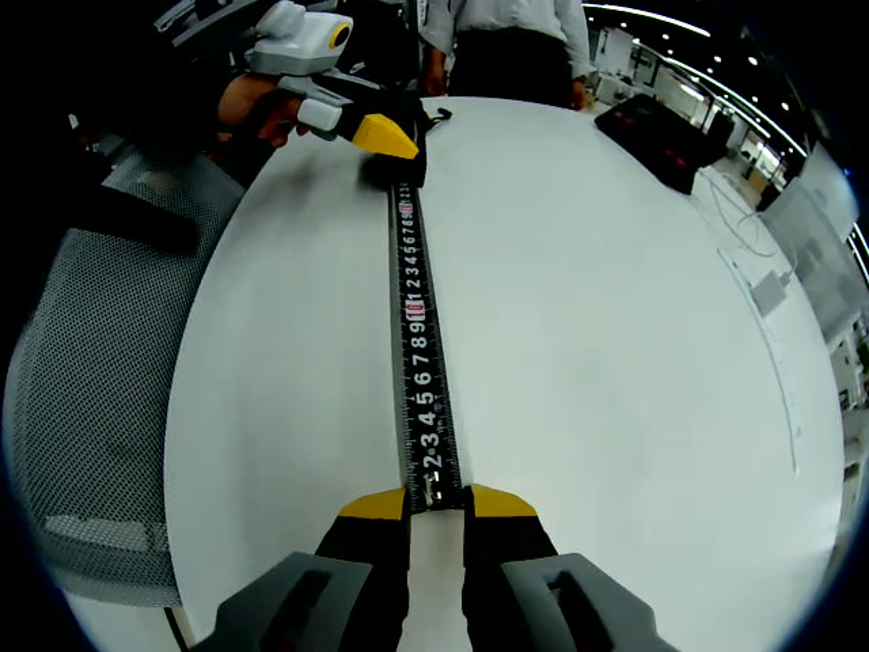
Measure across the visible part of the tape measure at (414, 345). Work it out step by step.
Actual span ≈ 2.4 cm
Edge pixels: (395, 349), (440, 342)
Span in pixels = √((440 − 395)² + (349 − 342)²) = 46 px
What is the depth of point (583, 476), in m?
0.126
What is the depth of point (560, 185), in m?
0.243
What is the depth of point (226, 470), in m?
0.127
